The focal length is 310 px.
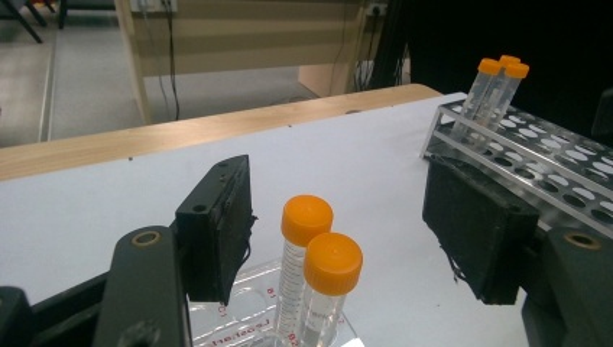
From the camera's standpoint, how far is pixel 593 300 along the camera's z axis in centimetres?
5.1

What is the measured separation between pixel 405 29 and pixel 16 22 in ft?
11.646

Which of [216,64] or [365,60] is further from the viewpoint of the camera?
[365,60]

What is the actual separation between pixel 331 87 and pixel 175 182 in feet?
5.643

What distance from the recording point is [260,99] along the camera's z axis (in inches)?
83.60

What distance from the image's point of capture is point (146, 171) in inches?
12.78

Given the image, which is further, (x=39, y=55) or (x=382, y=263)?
(x=39, y=55)

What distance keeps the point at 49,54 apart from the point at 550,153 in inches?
125.62

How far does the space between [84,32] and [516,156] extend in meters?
3.734

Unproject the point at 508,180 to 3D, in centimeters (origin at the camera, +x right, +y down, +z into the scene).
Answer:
(20.9, 0.7, 32.2)

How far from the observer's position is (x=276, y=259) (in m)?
0.255

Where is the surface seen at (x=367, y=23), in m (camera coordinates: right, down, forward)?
(0.338, -0.819, 1.710)

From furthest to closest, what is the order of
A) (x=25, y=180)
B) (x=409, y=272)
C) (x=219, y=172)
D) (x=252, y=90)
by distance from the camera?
(x=252, y=90)
(x=25, y=180)
(x=409, y=272)
(x=219, y=172)

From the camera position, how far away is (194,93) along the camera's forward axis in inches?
82.41

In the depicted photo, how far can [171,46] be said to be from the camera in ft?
4.383

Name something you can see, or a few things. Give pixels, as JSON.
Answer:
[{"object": "clear rack", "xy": [237, 307]}]

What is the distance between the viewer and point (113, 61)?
2.420m

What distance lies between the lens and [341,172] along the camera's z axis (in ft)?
1.182
